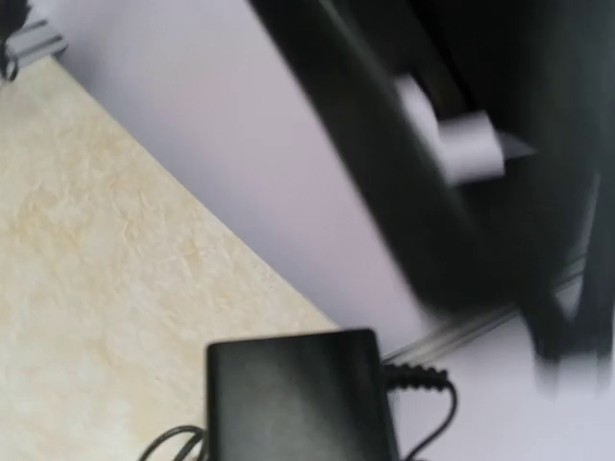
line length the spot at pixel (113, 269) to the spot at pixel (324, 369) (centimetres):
45
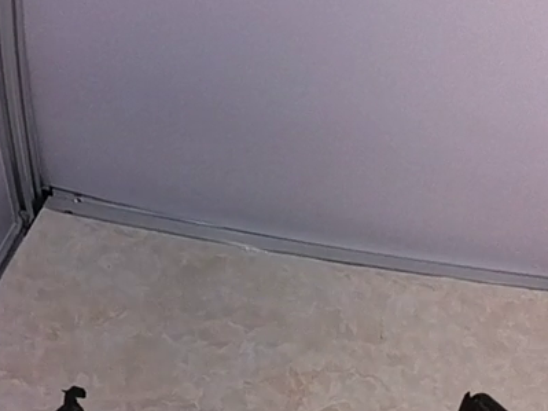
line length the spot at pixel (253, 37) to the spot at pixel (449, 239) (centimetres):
33
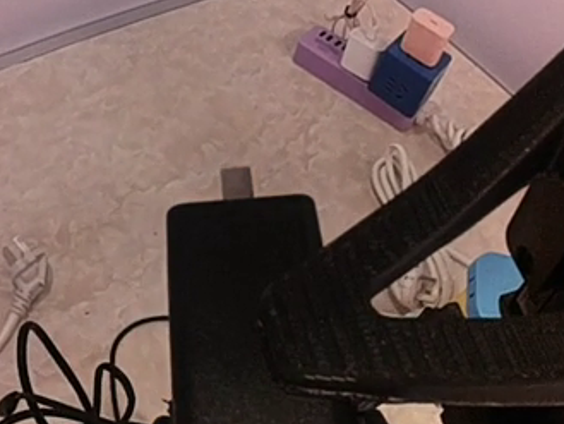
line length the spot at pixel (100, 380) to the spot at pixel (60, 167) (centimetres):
21
